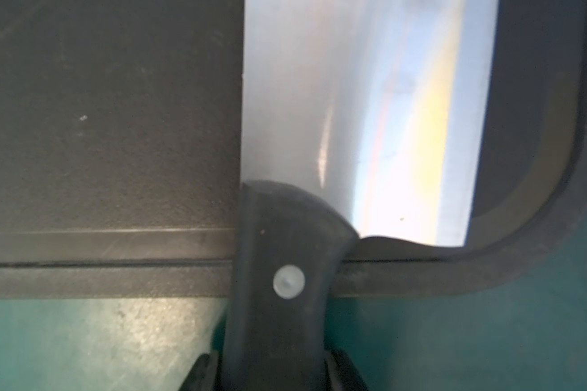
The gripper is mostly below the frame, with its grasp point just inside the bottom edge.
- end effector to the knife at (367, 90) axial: 0.02 m.
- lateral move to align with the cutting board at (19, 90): 0.08 m left.
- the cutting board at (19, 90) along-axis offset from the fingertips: 0.03 m.
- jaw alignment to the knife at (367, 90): 0.02 m right and 0.08 m up.
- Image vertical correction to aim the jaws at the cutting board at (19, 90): Up.
